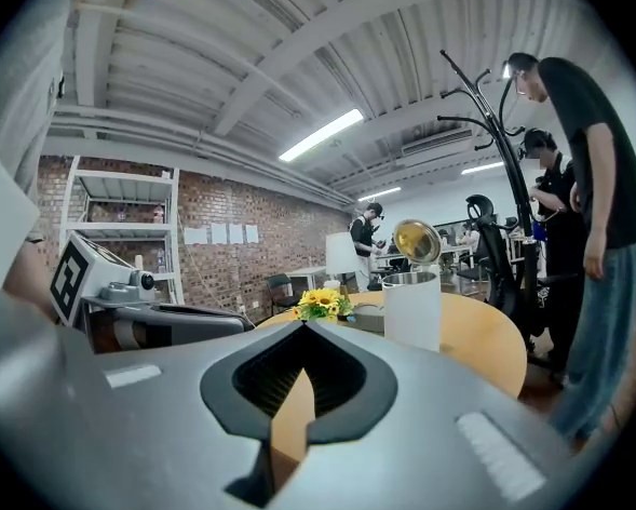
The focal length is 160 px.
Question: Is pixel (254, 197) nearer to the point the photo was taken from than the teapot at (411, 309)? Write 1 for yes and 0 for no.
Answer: 0

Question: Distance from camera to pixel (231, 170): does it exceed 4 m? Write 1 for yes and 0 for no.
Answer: 0

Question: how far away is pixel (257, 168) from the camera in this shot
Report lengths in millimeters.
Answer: About 2357 mm.

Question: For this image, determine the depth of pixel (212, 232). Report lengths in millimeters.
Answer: Its depth is about 1966 mm.

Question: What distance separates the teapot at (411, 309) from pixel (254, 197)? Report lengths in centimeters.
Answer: ~284.9 cm

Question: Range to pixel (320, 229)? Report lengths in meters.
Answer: Around 4.171 m.

